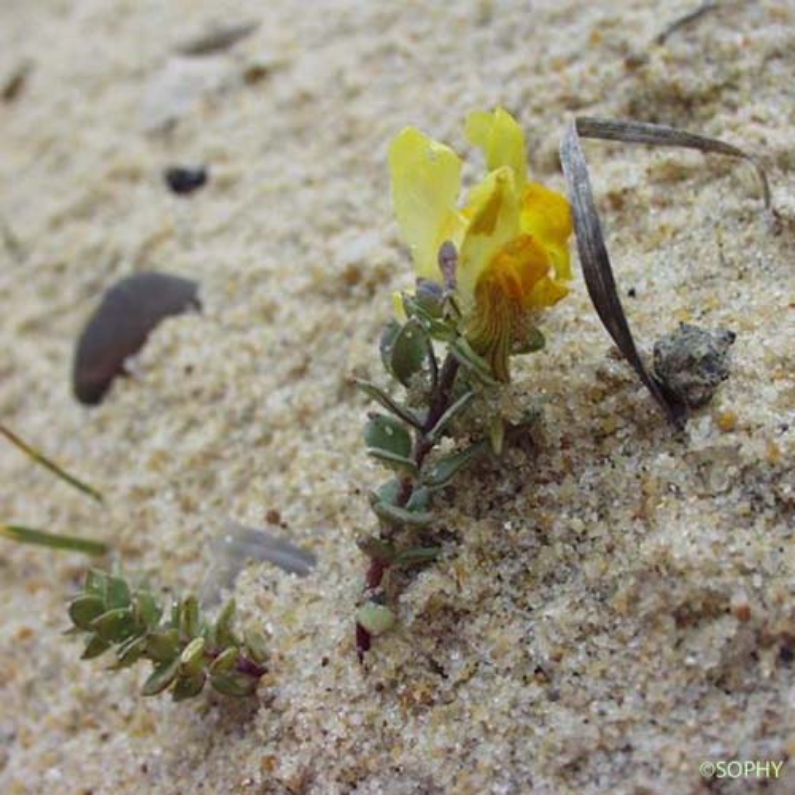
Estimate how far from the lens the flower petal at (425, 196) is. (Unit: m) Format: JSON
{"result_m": 0.161}
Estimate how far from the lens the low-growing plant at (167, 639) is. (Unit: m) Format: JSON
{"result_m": 0.167}
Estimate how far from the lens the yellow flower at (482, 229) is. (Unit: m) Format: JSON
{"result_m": 0.154}
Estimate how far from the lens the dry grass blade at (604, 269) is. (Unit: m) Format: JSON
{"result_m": 0.159}
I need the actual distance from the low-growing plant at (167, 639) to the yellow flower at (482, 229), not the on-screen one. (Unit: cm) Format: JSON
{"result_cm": 5.1}
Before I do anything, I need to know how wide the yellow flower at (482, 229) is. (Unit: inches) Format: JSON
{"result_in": 0.6}
